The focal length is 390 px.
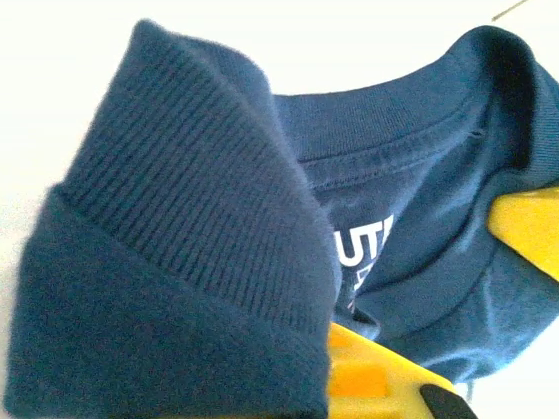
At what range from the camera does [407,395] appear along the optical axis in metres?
0.061

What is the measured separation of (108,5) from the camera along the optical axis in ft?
0.693

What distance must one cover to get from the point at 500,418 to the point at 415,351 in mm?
265

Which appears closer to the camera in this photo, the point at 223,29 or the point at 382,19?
the point at 223,29

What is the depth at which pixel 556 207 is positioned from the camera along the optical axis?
13.7 cm

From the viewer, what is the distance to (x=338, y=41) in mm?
336

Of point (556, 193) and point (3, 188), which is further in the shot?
point (3, 188)

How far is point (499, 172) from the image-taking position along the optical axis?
5.90 inches

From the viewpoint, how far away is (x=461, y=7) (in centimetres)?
54.2

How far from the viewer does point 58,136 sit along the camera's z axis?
7.13 inches

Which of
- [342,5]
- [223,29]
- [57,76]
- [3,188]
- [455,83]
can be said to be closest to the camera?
[455,83]

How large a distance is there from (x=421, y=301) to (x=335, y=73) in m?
0.220

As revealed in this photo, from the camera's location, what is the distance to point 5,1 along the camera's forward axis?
18.0cm

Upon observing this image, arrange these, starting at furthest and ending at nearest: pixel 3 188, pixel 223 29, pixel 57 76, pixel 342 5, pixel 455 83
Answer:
pixel 342 5 → pixel 223 29 → pixel 57 76 → pixel 3 188 → pixel 455 83

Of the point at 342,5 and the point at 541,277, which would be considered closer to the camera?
the point at 541,277

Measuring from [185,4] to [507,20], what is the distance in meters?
0.604

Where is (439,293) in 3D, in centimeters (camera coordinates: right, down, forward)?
(6.7, 3.5, 16.5)

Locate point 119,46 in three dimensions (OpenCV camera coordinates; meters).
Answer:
(-0.087, -0.088, 0.210)

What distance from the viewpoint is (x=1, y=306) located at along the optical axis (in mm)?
155

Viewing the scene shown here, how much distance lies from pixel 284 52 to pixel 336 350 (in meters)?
0.257

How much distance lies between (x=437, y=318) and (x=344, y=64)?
9.38 inches

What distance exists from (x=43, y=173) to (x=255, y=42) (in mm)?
167

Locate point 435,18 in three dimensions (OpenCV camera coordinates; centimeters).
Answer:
(19.4, -23.7, 47.6)
